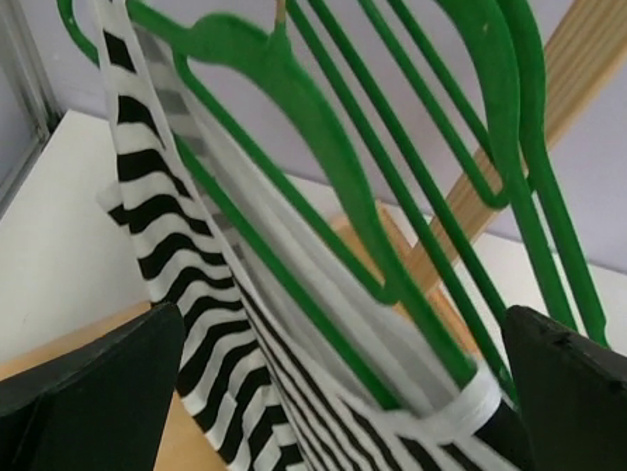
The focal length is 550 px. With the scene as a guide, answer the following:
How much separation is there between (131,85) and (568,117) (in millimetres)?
280

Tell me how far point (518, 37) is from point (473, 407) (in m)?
0.15

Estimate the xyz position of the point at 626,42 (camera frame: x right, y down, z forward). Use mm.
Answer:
(186, -115, 313)

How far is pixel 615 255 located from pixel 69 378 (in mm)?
803

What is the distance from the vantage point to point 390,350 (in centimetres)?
23.0

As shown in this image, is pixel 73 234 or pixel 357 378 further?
pixel 73 234

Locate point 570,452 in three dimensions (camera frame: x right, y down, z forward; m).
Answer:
(0.052, 0.044, 0.106)

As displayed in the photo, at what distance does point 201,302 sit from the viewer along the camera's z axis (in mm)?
476

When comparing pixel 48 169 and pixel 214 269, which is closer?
pixel 214 269

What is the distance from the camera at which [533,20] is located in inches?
8.81

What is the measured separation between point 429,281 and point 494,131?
15.55 inches

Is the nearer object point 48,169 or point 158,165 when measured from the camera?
point 158,165

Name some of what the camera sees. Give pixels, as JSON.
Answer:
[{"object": "hangers", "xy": [284, 63]}]

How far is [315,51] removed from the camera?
1.196 ft

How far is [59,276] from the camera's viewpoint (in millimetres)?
647

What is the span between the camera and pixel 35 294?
0.63 metres

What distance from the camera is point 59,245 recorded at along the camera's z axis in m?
0.67

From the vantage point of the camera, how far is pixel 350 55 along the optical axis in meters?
0.37
